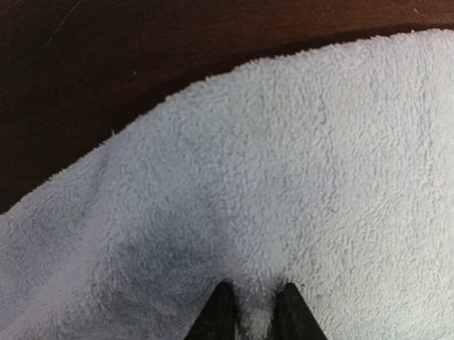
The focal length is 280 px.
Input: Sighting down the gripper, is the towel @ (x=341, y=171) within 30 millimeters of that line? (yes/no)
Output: No
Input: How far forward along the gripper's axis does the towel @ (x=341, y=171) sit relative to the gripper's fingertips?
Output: Moving straight along its axis, the tool tip reaches the level of the towel @ (x=341, y=171) after 21 millimeters.
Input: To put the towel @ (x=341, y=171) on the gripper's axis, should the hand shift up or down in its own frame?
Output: To aim directly at the towel @ (x=341, y=171), the end effector must shift, in its own frame, up.
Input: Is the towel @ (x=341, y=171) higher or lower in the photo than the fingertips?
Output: In the photo, the towel @ (x=341, y=171) appears higher than the fingertips.
